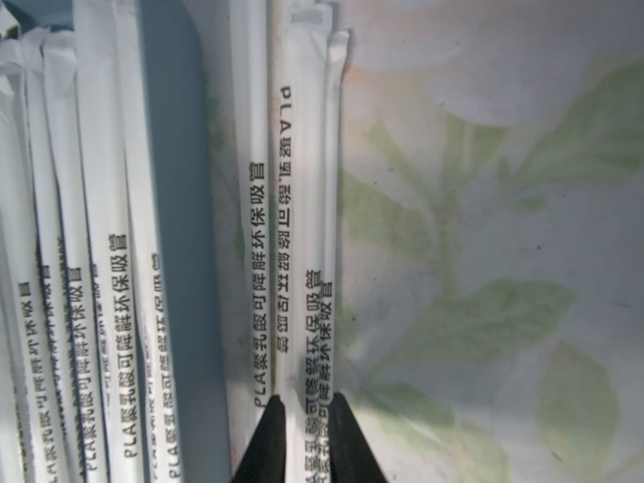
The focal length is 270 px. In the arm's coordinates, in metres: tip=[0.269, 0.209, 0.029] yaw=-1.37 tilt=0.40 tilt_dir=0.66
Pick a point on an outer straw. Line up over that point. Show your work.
Outer straw: at (58, 44)
Spot straight below the gripper: (304, 381)
Error right in the image ~ -0.094 m
Error up in the image ~ 0.120 m
Image right, in the arm's axes = (cos(yaw), sin(yaw)) = (cos(-1.37), sin(-1.37)) = (0.199, -0.980)
Image up, in the arm's axes = (-sin(yaw), cos(yaw)) = (0.980, 0.199)
Move = error right * image right + error up * image up = -0.094 * (0.199, -0.980) + 0.120 * (0.980, 0.199) = (0.099, 0.116) m
Target = tip + move = (0.269, 0.209) + (0.099, 0.116) = (0.368, 0.325) m
Length of the move = sqrt(0.099**2 + 0.116**2) = 0.153 m
Lined up already (within 0.02 m)? 0.153 >= 0.02, so no
